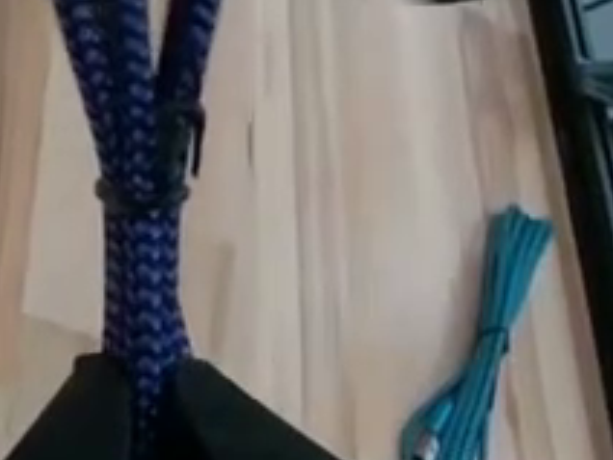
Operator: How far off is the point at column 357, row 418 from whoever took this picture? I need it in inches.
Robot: 14.2 inches
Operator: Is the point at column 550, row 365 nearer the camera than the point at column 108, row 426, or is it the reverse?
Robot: the point at column 108, row 426
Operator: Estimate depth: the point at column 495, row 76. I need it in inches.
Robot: 20.8 inches
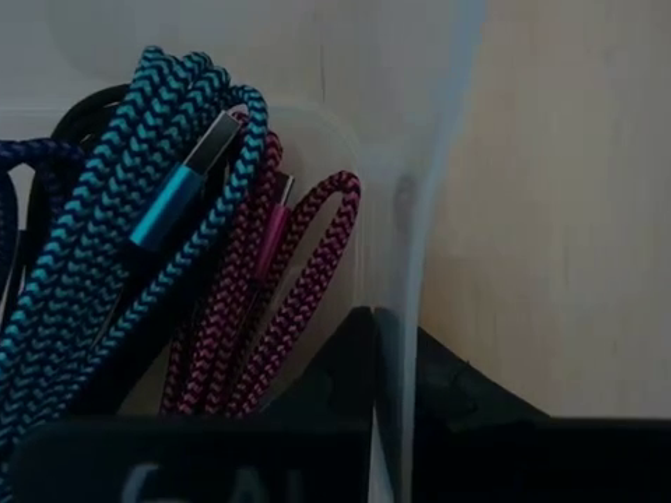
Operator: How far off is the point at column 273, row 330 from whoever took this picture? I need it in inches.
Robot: 3.9 inches
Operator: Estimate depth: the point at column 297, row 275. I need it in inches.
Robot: 4.4 inches
